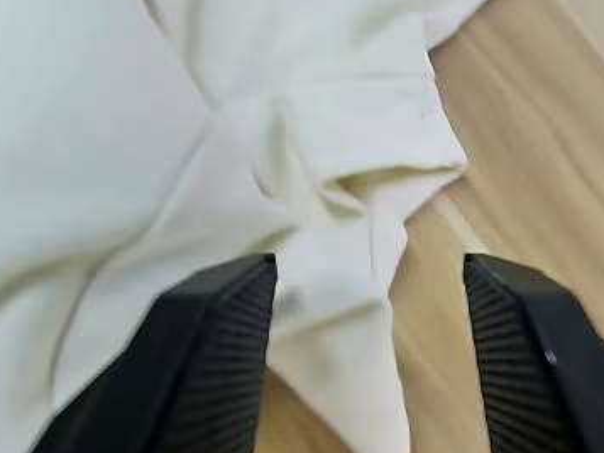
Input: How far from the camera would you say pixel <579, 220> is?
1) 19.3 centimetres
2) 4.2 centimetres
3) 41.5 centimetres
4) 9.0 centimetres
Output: 1) 19.3 centimetres
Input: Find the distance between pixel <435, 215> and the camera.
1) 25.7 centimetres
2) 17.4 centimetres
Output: 2) 17.4 centimetres
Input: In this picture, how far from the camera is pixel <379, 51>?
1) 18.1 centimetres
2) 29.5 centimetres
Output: 1) 18.1 centimetres
